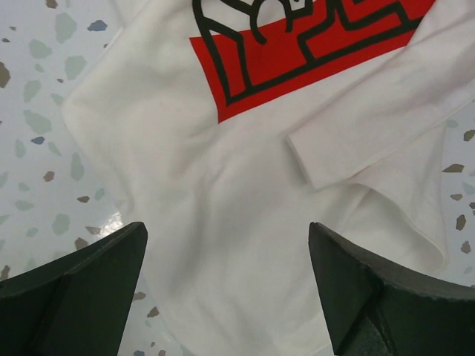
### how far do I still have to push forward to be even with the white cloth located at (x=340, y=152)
9.9 centimetres

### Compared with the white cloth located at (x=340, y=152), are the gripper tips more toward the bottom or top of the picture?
bottom

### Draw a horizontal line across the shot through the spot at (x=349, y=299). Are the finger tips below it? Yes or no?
no

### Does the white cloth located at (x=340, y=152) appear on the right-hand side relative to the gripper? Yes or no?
yes

